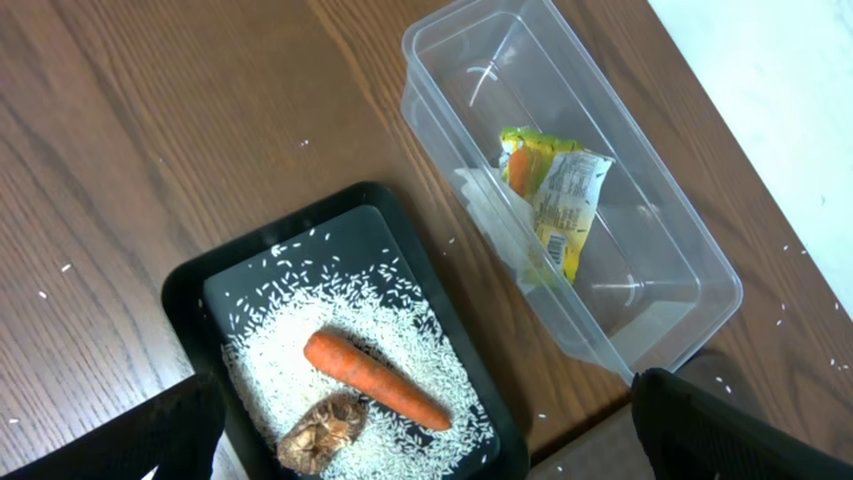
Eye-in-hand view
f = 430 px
The black tray at pixel (205, 275) right of the gripper? no
How far should you strafe to line up with the carrot at pixel (333, 355)? Use centimeters. left 7.3 cm
How far forward, along the gripper's axis, is the carrot at pixel (333, 355) from the tips of the jaws? Use centimeters. 18.8 cm
